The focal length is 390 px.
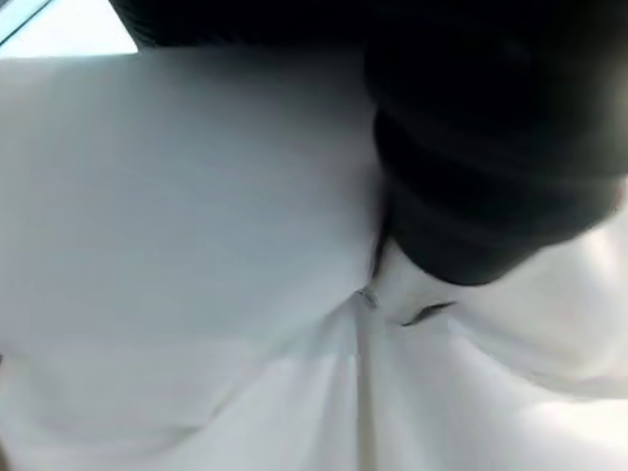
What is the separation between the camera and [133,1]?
0.263ft

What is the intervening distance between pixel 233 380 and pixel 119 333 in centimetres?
3.1

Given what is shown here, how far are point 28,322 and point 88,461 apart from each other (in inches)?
1.65

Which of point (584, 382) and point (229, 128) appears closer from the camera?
point (229, 128)

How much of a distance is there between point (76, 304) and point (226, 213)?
4.3 cm

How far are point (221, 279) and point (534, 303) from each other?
0.260 ft

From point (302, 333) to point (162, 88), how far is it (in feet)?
0.22

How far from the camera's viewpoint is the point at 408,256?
9.1 cm

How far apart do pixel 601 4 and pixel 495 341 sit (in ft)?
0.28

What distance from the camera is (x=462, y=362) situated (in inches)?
4.31

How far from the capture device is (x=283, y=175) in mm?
85

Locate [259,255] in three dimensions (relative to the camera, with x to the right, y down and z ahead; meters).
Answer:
(-0.012, 0.004, 0.087)

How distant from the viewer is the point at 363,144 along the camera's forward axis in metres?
0.08

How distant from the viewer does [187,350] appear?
9.3 cm

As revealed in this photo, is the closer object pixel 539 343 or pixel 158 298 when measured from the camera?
pixel 158 298

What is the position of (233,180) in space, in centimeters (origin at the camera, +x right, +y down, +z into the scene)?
(-1.8, -1.2, 8.6)

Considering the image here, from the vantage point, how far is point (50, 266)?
89mm

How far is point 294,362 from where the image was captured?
10.3 centimetres

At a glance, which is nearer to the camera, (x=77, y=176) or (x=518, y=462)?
(x=77, y=176)

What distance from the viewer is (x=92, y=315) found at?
9.1cm

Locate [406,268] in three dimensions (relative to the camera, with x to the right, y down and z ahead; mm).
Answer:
(21, 8, 92)
